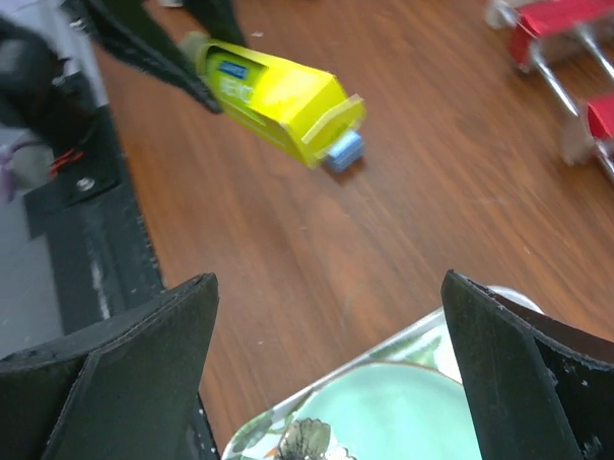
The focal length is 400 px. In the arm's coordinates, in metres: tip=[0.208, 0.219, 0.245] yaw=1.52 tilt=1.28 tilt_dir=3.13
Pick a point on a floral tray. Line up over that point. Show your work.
Floral tray: pixel (422, 343)
Where the gripper would land: (367, 350)
Gap right in the image: about 0.049 m
Gap up in the image: about 0.004 m
Image right, in the arm's axes = (cos(yaw), sin(yaw)) = (cos(1.52), sin(1.52)) = (0.051, 0.999)
Image up, in the arm's axes = (-sin(yaw), cos(yaw)) = (-0.999, 0.051)
Move = gap right * image right + gap up * image up = 0.049 * (0.051, 0.999) + 0.004 * (-0.999, 0.051) = (-0.001, 0.049) m
New position = tip + move = (0.208, 0.219) + (-0.001, 0.049) = (0.207, 0.268) m
Distance to move = sqrt((-0.001)^2 + 0.049^2) = 0.049 m
Lined up before moving (within 0.02 m)? 0.049 >= 0.02, so no
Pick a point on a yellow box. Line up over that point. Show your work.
Yellow box: pixel (296, 105)
Where the gripper would land: (367, 350)
Gap right in the image: about -0.016 m
Gap up in the image: about 0.087 m
Image right, in the arm's axes = (cos(yaw), sin(yaw)) = (cos(1.52), sin(1.52)) = (0.051, 0.999)
Image up, in the arm's axes = (-sin(yaw), cos(yaw)) = (-0.999, 0.051)
Move = gap right * image right + gap up * image up = -0.016 * (0.051, 0.999) + 0.087 * (-0.999, 0.051) = (-0.088, -0.012) m
New position = tip + move = (0.208, 0.219) + (-0.088, -0.012) = (0.120, 0.207) m
Distance to move = sqrt((-0.088)^2 + (-0.012)^2) = 0.089 m
Lined up before moving (within 0.02 m)? 0.089 >= 0.02, so no
